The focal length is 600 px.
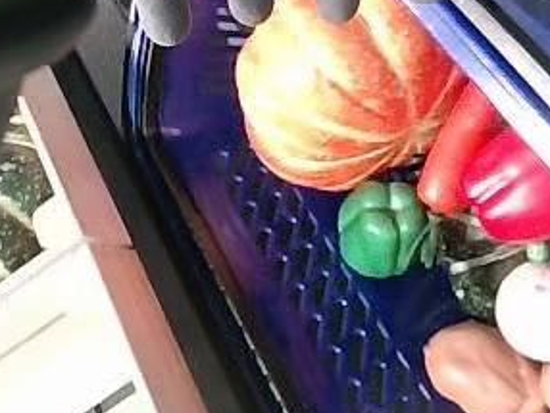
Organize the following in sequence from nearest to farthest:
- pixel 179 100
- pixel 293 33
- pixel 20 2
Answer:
pixel 20 2 → pixel 293 33 → pixel 179 100

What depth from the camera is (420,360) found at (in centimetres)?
52.1

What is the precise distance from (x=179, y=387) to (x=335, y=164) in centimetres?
19.9

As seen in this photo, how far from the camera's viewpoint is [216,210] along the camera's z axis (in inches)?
20.42

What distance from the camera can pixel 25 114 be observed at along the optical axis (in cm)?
47.6

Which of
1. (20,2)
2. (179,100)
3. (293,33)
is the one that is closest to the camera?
(20,2)

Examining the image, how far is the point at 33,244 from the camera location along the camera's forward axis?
46.3 cm

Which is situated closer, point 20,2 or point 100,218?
point 20,2

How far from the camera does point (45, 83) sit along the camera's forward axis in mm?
519

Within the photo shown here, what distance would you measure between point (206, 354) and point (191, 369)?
0.02 m

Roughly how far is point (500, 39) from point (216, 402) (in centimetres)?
29.7

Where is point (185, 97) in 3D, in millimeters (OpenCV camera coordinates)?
(-82, -99, 545)

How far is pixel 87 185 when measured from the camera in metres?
0.47

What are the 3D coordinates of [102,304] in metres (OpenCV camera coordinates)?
(-0.115, 0.064, 0.416)

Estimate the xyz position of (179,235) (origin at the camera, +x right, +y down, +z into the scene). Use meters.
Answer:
(-0.078, 0.023, 0.499)

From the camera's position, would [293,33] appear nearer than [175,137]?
Yes

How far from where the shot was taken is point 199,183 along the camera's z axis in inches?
20.75

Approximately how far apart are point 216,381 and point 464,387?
19.2 centimetres

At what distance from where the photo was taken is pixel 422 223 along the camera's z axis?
1.638 feet

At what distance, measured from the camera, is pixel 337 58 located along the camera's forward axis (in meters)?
0.41

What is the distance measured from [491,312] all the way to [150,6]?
16.92 inches
